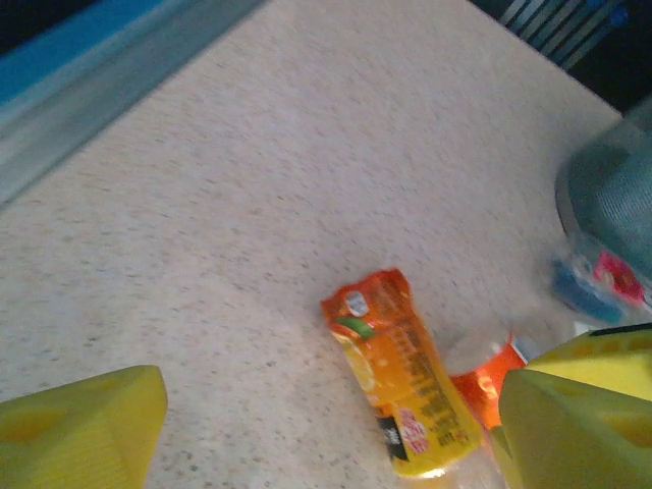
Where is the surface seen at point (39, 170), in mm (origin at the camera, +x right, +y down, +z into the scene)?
(-208, -53, 284)

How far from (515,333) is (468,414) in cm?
13.7

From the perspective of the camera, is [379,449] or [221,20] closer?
[379,449]

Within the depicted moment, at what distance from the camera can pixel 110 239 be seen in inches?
10.79

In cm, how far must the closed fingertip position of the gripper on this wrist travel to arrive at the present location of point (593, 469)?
5.1

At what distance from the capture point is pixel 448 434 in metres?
0.234

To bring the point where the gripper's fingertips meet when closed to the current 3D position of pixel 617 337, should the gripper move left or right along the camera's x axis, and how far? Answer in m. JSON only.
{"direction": "right", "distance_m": 0.132}

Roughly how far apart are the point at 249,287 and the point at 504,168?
0.317 m

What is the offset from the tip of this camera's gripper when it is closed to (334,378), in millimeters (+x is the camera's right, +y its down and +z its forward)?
(5, 63, 194)

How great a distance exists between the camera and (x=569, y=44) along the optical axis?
0.540 m

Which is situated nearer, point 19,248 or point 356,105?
point 19,248

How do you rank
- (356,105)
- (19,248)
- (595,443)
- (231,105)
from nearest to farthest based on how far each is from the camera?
(595,443) → (19,248) → (231,105) → (356,105)

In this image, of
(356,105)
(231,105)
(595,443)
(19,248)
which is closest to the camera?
(595,443)

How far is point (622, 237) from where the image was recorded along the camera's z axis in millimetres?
377

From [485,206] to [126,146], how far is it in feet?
1.103

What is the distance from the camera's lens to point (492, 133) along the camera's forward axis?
0.457 meters

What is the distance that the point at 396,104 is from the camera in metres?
0.423

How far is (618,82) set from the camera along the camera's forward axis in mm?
545

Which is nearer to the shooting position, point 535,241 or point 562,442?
point 562,442

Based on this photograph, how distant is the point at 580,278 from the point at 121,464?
0.377 meters

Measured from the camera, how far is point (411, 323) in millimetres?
255

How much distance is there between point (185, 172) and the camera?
1.025ft

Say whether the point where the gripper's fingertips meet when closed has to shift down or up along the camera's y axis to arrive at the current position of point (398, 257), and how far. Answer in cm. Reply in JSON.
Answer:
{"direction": "up", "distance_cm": 2.3}

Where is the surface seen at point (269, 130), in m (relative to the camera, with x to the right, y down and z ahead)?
(-0.051, -0.101, 0.355)

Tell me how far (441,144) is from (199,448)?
0.356 meters

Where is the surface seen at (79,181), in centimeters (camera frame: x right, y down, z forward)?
(-17.7, -4.5, 28.3)

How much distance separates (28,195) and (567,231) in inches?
19.45
